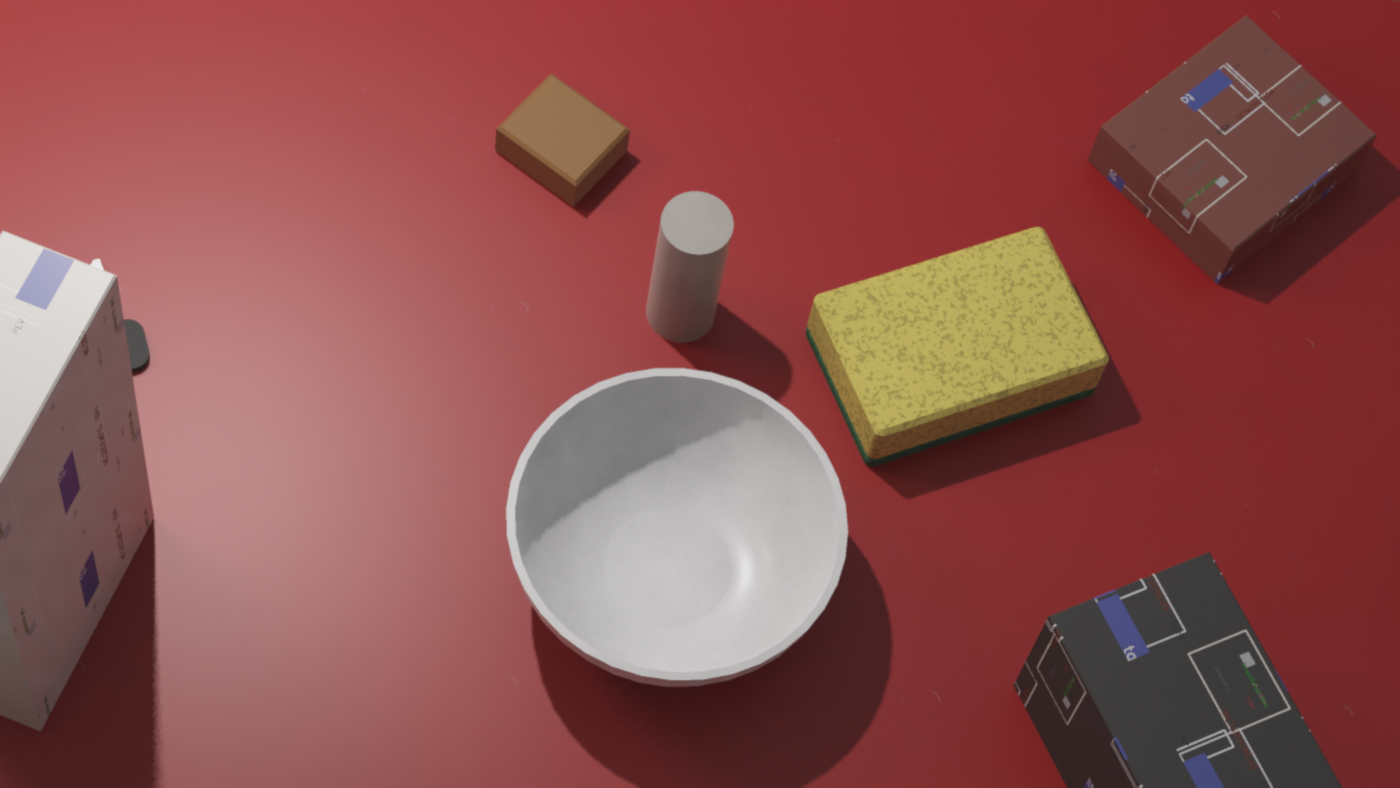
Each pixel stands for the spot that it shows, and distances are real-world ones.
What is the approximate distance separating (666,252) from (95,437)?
230 millimetres

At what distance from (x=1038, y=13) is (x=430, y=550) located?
0.35 meters

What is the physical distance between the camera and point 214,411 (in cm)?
113.2

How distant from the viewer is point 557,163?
1173 millimetres

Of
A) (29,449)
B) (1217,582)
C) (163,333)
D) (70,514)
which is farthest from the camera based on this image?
(163,333)

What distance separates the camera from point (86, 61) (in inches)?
47.07

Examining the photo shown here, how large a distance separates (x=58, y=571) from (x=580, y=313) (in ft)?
0.81

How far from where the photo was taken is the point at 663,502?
1.13m

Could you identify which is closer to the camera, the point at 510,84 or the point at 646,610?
the point at 646,610

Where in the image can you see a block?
(562, 139)

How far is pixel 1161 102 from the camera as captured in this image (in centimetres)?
120.3

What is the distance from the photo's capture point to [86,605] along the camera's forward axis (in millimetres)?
1063

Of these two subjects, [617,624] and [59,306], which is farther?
[617,624]

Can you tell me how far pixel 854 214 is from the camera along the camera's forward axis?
47.14 inches

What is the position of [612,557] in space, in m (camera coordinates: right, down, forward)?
(-0.032, 0.060, 1.116)

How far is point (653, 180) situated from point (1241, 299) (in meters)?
0.24

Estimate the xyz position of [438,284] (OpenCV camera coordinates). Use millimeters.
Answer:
(-101, -42, 1165)

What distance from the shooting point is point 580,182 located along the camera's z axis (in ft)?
3.85

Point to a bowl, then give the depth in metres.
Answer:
(676, 526), 1.124 metres
